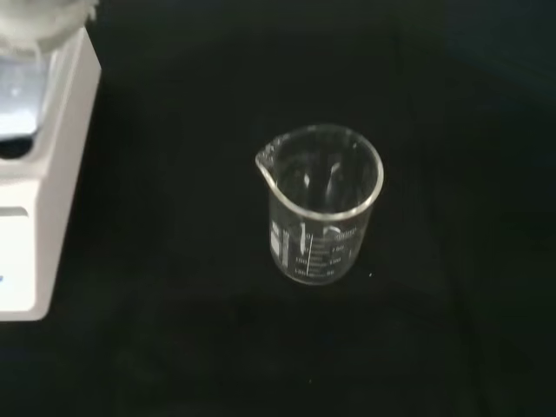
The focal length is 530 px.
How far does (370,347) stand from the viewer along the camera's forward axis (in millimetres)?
345

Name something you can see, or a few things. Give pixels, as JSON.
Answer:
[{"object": "beaker", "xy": [320, 203]}]

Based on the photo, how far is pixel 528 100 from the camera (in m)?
0.463

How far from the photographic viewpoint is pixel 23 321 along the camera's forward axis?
1.148 feet

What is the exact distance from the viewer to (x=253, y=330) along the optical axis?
0.349 meters

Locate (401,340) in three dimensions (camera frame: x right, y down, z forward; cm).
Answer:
(7.9, 8.6, 34.8)

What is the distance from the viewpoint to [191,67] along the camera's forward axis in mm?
477

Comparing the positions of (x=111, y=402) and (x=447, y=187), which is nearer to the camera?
(x=111, y=402)

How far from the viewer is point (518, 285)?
370 millimetres

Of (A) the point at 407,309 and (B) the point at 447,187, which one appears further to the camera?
(B) the point at 447,187

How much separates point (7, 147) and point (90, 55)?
0.130 metres

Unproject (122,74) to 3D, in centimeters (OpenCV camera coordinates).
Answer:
(-13.9, -11.9, 47.0)

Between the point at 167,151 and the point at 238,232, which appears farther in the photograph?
the point at 167,151

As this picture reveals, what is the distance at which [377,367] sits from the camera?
33.9cm

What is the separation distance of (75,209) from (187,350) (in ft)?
0.459

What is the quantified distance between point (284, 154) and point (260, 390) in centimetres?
14.7

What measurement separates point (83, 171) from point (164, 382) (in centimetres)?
17.9

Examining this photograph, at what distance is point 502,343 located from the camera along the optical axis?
34.8 centimetres
